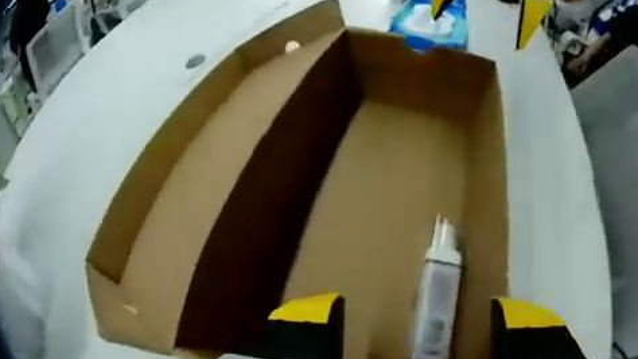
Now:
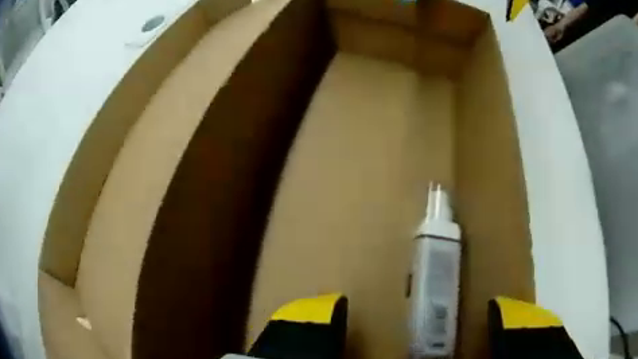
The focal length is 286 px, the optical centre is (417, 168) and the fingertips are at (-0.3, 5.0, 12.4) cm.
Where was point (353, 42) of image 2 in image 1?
[376, 91]
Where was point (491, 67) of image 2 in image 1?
[495, 112]
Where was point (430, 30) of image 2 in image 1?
[443, 80]
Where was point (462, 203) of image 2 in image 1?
[465, 234]
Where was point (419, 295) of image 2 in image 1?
[421, 310]
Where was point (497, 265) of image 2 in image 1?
[485, 286]
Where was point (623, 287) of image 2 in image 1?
[632, 314]
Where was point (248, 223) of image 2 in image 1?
[282, 246]
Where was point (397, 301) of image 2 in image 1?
[404, 313]
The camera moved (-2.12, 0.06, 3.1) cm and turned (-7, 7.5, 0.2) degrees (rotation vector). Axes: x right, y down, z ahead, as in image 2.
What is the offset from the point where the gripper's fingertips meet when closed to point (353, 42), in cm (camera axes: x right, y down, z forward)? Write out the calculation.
In image 1: (376, 91)
Lens distortion: too large to triangulate
Depth ≈ 25.4 cm
Right of the camera ≈ -6.3 cm
Down from the camera ≈ -12.3 cm
Offset = (right, down, depth) − fingertips = (-6.3, -12.3, 25.4) − (-0.3, 5.0, 12.4) = (-6.0, -17.3, 13.0) cm
Between the fingers? no
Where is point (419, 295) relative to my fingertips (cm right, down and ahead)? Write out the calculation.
In image 1: (421, 310)
Lens distortion: noticeable, but triangulation still works here
Corrected for the turn = (421, 310) rotated by (7, -7.5, -0.2) degrees = (385, 270)
Shift in x = 385 − 419 = -34 px
Pixels from centre = 385 − 417 = -32 px
Depth = (focal length × move right − pixels from centre × move ahead) ÷ shift = (286 × (-2.12) − (-32) × 3.1) ÷ (-34) = (-606.32 − (-99.2)) ÷ (-34) = -507.12 ÷ (-34) = 14.9 cm
Right of the camera ≈ 0.1 cm
Down from the camera ≈ 7.1 cm
Offset = (right, down, depth) − fingertips = (0.1, 7.1, 14.9) − (-0.3, 5.0, 12.4) = (0.4, 2.1, 2.5) cm
Between the fingers? no
